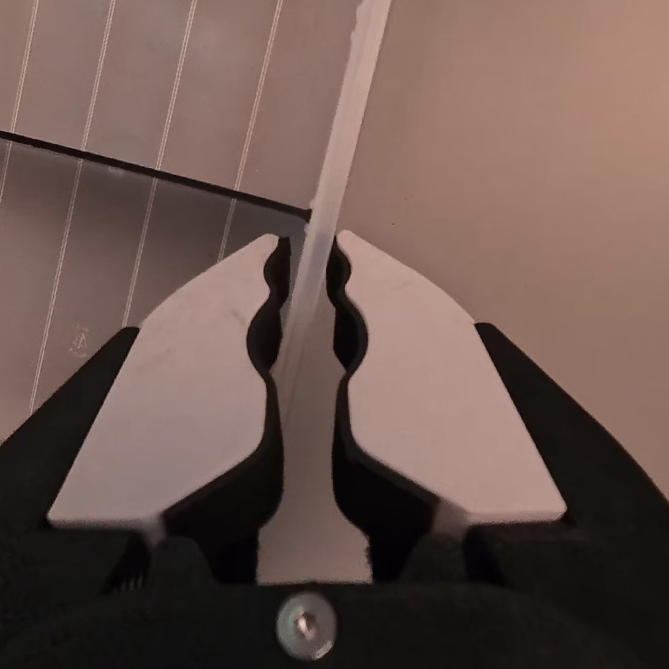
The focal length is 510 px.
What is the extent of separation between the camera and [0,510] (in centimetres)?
6.7

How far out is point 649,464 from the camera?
7.80 inches

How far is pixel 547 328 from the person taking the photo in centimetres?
19.3

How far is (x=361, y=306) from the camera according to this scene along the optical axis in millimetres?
101

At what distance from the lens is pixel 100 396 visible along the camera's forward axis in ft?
0.268

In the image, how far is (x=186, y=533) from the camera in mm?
68

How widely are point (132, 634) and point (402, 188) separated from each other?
0.168 m

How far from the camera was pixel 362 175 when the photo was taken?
0.191 m

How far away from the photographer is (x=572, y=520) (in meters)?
0.069

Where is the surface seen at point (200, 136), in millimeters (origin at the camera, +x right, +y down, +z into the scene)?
(-54, -82, 195)

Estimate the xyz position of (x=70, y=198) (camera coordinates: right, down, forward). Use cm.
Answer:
(-11.3, -6.0, 20.7)

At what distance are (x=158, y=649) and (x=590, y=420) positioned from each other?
65 millimetres

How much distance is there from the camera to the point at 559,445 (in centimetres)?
7.7

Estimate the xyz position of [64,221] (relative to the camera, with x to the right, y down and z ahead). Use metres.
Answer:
(-0.116, -0.050, 0.209)
